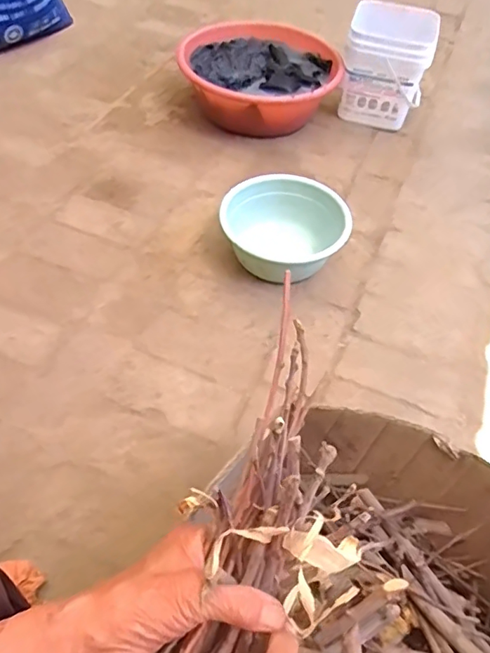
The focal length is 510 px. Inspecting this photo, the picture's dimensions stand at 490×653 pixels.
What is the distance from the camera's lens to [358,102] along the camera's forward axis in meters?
1.417

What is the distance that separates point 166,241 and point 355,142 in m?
0.653

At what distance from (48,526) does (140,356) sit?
32.5cm

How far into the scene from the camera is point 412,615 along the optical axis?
2.032 feet

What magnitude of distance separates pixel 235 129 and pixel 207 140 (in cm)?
8.0

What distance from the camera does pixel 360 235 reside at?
3.855 ft

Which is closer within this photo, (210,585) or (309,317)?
(210,585)

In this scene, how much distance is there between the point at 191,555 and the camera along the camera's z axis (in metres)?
0.318

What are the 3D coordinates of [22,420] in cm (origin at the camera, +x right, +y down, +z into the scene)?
(-37.5, 15.9, 85.4)

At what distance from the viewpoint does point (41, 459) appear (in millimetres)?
814

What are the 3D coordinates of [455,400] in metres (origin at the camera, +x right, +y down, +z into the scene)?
(0.392, 0.138, 0.941)

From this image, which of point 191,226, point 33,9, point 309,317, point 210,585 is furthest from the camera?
point 33,9

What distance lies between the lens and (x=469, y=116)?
5.079 ft

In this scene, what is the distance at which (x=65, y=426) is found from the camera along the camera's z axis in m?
0.854

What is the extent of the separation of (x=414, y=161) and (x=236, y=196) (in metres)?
0.576

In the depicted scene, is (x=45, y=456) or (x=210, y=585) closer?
(x=210, y=585)

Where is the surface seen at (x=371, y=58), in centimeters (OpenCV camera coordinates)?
(32.5, -69.2, 131.0)

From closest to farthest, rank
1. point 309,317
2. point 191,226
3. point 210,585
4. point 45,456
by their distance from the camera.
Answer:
point 210,585 → point 45,456 → point 309,317 → point 191,226

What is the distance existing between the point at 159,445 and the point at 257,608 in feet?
1.882

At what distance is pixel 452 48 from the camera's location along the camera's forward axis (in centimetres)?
175.1

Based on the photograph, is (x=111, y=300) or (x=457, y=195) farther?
(x=457, y=195)

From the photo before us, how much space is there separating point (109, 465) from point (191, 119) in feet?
3.273

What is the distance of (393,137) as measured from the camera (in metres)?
1.449
